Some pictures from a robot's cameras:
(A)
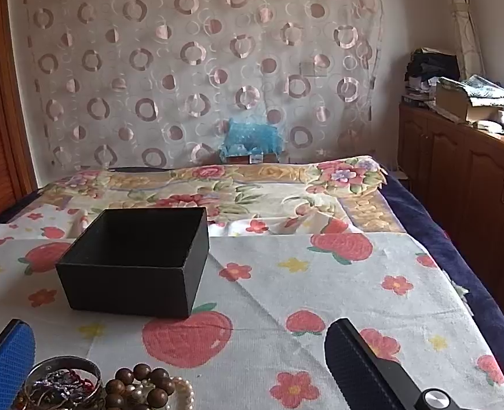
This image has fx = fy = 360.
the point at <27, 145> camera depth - 209.9 cm
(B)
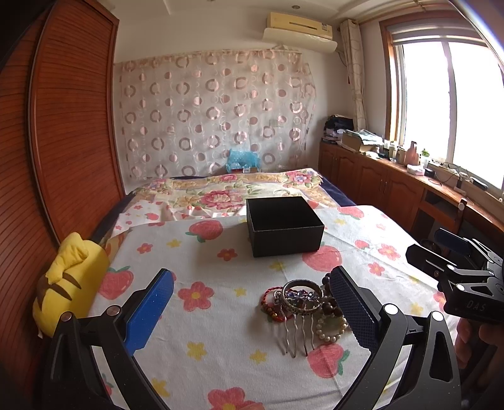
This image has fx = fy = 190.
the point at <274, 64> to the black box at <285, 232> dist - 218.7 cm
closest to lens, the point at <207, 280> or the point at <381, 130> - the point at <207, 280>
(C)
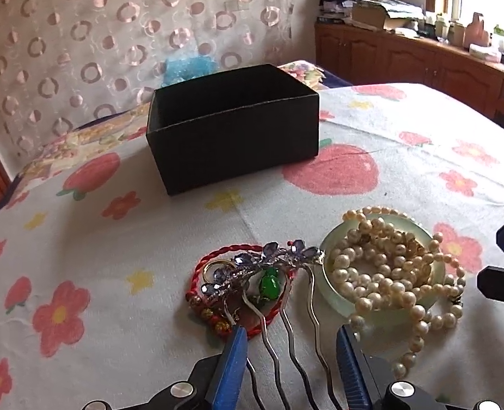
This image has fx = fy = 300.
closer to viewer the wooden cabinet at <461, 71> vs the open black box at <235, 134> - the open black box
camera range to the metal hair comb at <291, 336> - 12.9 cm
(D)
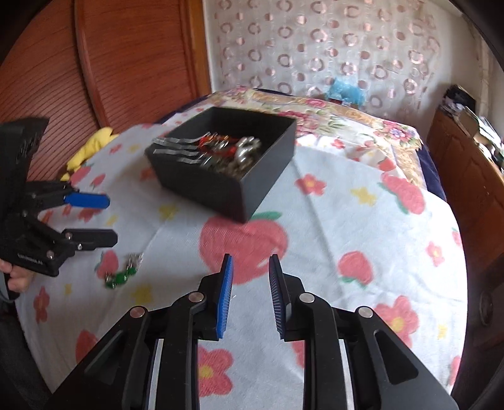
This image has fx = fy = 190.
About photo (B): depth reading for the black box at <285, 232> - 31.7 cm
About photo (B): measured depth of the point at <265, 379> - 15.6 cm
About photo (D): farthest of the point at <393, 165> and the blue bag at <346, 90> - the blue bag at <346, 90>
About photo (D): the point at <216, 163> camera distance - 21.5 cm
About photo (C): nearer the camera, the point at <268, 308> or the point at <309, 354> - the point at <309, 354>
